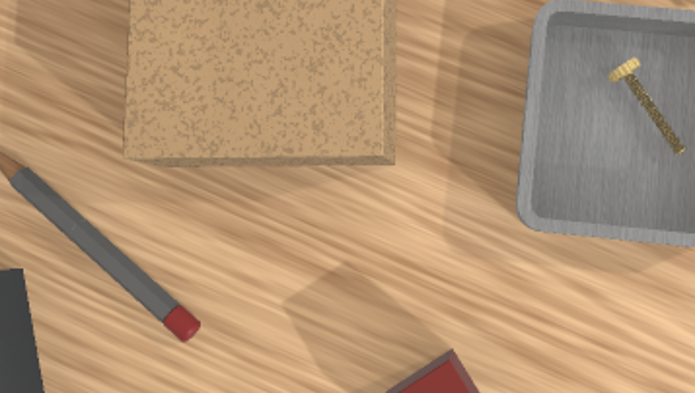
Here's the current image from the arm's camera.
Find the distance between the tray at pixel (616, 133) and the camera. Answer in inches. Just the number. -> 14.0
Find the distance between the pencil at pixel (98, 246) and the camera. Answer in inches. Just the number. -> 15.0
Find the distance between the point at (544, 238) and the camera. Answer in inches. Just the number. -> 14.2
Find the distance between the point at (612, 259) and the camera. Answer in inches. Just the number. -> 14.0
Find the distance between the point at (2, 353) and the camera. Answer in inches. Just the number. -> 14.5
Find the distance between the point at (530, 388) and the camera. Answer in inches. Just the number. -> 14.2
Estimate the real-world distance between the tray at pixel (616, 133) and the pencil at pixel (98, 246). Answer in inches. Just the number. -> 9.0
